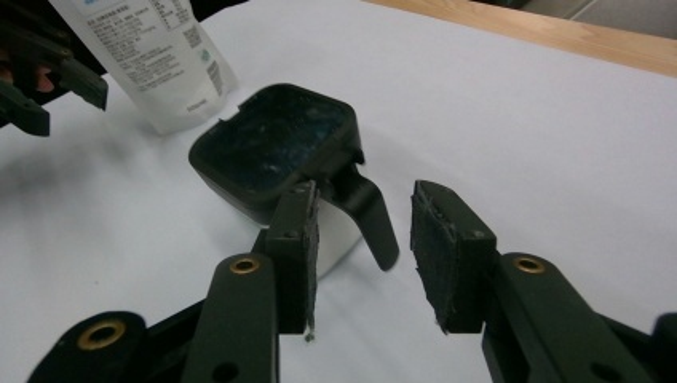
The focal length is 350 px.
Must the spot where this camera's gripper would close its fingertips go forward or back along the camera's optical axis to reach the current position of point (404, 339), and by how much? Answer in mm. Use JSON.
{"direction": "forward", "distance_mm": 69}

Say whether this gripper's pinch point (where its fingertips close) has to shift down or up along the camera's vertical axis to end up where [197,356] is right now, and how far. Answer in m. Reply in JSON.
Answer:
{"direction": "down", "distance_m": 0.017}

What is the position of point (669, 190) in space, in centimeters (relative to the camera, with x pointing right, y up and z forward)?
(19.5, 0.0, 20.2)

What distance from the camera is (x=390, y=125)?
29.0 centimetres

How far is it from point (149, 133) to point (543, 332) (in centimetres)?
39.3

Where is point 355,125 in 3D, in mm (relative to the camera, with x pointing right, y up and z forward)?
(9, 33, 172)

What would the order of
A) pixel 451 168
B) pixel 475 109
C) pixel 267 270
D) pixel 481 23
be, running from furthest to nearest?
1. pixel 481 23
2. pixel 475 109
3. pixel 451 168
4. pixel 267 270

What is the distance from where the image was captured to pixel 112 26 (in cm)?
27.0

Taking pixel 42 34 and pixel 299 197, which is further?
pixel 42 34

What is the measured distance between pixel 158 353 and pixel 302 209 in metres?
0.042

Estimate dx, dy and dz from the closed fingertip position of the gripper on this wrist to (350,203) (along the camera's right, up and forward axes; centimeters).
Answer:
(-0.3, 0.1, 4.1)

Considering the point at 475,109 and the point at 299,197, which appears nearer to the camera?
the point at 299,197

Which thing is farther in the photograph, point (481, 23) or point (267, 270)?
point (481, 23)

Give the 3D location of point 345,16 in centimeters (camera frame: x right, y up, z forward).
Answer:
(1.0, 22.1, 43.7)

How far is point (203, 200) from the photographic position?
0.281m

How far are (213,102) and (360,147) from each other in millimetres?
232

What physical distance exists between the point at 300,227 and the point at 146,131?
355mm

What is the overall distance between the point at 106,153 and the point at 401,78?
30.7 cm

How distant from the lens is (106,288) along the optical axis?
246 millimetres

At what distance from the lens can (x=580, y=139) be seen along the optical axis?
9.40 inches

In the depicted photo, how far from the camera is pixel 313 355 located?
0.611ft

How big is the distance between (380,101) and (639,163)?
19.0 centimetres

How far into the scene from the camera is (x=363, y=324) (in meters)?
0.191

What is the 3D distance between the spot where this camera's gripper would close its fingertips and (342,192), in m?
0.044

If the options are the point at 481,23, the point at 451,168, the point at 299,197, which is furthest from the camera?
the point at 481,23

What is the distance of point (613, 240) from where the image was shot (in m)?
0.191

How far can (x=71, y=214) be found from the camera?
0.306 metres
